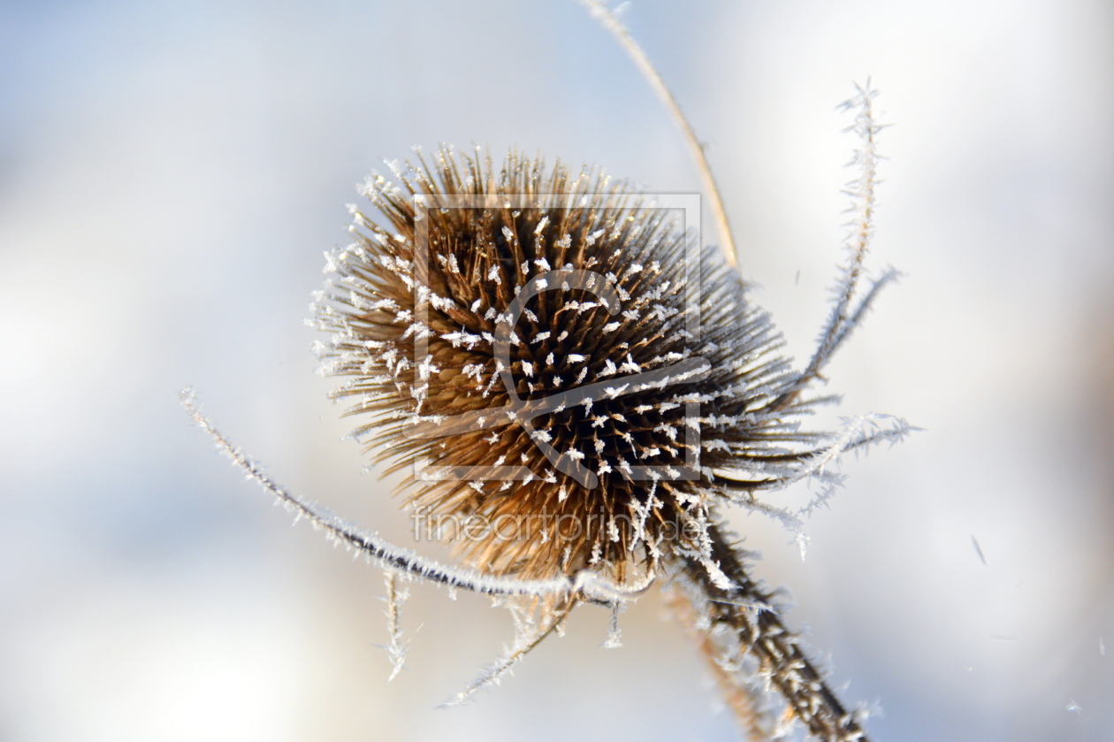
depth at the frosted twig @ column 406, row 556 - 7.4cm
